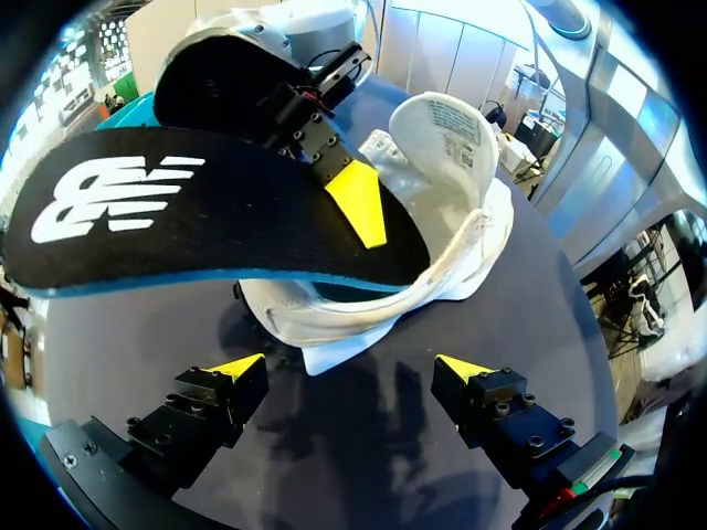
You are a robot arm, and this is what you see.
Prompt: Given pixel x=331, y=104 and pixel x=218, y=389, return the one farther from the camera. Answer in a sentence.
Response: Of pixel x=331, y=104 and pixel x=218, y=389, the more remote from the camera is pixel x=331, y=104.

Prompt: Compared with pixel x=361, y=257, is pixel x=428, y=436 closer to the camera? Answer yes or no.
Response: No

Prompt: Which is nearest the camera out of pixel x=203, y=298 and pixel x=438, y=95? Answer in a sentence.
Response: Between pixel x=203, y=298 and pixel x=438, y=95, the lens is nearest to pixel x=438, y=95.

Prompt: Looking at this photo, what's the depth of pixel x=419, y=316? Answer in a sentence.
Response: The camera sees pixel x=419, y=316 at a depth of 199 millimeters.

